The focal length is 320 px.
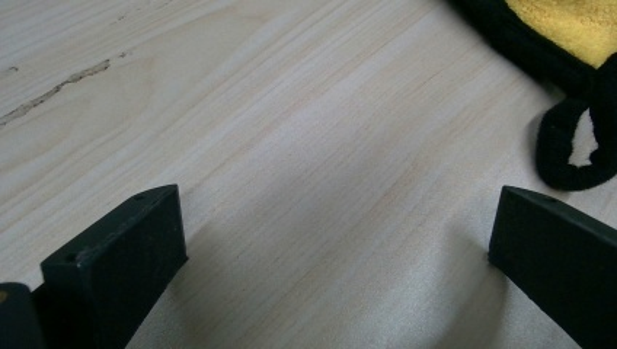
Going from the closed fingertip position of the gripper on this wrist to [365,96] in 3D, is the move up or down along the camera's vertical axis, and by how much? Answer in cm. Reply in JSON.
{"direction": "up", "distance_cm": 3.9}

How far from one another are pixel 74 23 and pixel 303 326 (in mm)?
164

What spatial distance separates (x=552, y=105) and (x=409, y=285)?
9.6 centimetres

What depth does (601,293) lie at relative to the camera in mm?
59

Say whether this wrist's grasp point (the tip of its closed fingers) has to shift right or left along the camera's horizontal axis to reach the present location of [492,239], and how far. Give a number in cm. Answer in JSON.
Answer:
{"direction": "right", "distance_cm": 4.6}

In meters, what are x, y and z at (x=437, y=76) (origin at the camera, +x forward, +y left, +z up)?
(0.131, -0.054, 0.041)

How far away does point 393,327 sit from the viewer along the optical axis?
8.9 centimetres

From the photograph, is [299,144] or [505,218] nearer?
[505,218]

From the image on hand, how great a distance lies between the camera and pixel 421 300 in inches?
3.64

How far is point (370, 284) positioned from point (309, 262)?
0.019 meters

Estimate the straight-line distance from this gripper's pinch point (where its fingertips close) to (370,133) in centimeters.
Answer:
2.7

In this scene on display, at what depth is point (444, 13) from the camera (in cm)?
14.9

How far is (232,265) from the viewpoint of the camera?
0.096 meters

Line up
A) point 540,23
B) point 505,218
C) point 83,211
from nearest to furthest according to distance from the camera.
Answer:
point 505,218, point 83,211, point 540,23

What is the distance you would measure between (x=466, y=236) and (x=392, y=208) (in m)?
0.025

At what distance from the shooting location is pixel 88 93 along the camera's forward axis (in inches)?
4.94

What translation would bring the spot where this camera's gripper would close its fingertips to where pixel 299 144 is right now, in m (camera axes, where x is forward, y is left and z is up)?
(0.003, 0.013, 0.018)

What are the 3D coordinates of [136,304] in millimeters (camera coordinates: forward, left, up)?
(64, 35, -27)

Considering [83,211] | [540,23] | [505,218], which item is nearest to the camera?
[505,218]

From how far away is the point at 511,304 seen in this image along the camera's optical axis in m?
0.092

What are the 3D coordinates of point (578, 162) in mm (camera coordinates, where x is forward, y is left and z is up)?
(114, -98, 5)

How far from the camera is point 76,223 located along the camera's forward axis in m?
0.102

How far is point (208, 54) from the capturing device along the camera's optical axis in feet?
0.446

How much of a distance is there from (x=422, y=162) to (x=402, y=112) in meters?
0.022

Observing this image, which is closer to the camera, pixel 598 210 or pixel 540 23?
pixel 598 210

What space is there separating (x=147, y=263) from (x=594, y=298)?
90 millimetres

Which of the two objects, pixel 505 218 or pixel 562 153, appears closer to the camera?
pixel 505 218
